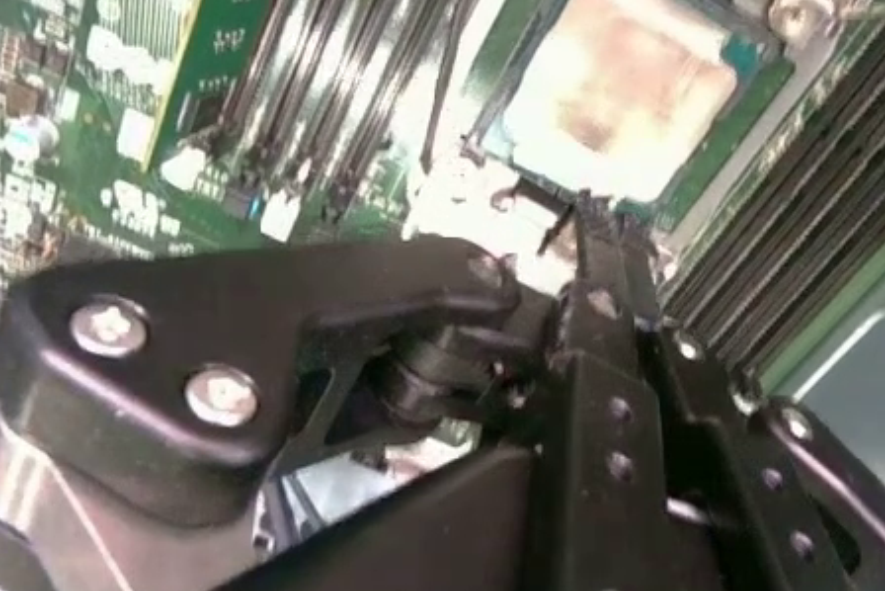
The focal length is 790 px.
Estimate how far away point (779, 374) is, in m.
0.229
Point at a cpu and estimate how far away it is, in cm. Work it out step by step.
Location: (635, 85)
Edges: (565, 187), (675, 2)
Span in the image = sqrt((675 - 565)**2 + (187 - 2)**2) = 215 px
Physical span ~ 4.9 cm
Depth = focal length * physical span / span in the image = 790 * 4.9 / 215 = 18.0 cm
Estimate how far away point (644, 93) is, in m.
0.177
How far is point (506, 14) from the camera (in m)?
0.174
